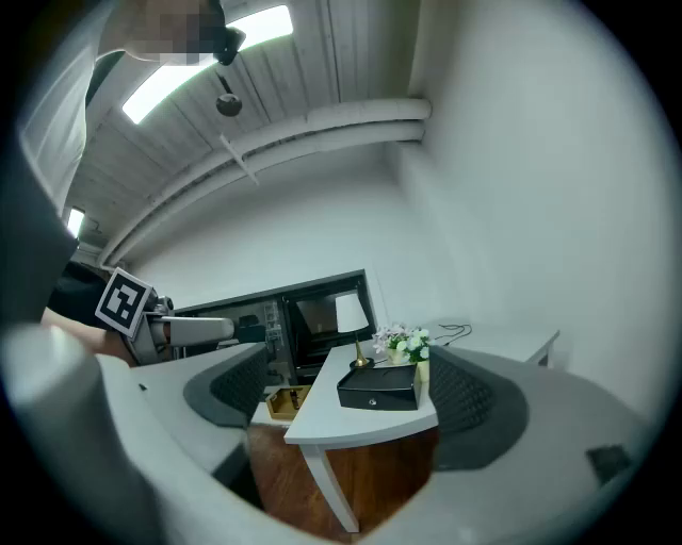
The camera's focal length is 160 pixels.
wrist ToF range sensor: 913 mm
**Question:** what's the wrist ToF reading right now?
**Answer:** The wrist ToF sensor reads 913 mm.

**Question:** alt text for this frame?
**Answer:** Fisheye wrist view of a white table with a black box, a lamp and flowers, seen between two gripper fingers.

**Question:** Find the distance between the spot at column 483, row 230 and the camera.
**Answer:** Close to 85.5 centimetres.

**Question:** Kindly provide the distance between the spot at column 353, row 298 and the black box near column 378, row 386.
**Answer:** About 42.6 centimetres apart.

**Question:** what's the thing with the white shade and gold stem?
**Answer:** a table lamp

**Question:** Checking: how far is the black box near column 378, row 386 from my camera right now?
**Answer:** The depth is 39.6 centimetres.

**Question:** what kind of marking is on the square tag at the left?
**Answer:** black and white fiducial marker pattern

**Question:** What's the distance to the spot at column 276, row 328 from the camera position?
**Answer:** Approximately 164.9 centimetres.

